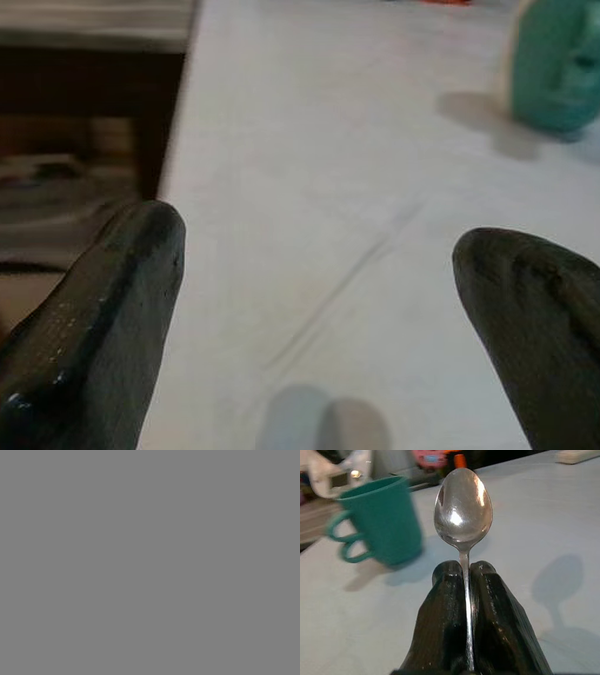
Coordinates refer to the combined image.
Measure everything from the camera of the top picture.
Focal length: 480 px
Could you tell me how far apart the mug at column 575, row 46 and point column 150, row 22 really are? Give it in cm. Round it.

36 cm

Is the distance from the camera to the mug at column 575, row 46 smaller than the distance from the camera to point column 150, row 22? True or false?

True

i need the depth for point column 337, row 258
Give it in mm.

201 mm

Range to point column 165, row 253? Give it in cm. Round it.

9 cm

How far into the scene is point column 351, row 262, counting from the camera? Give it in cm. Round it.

20 cm

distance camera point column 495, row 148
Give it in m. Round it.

0.30 m

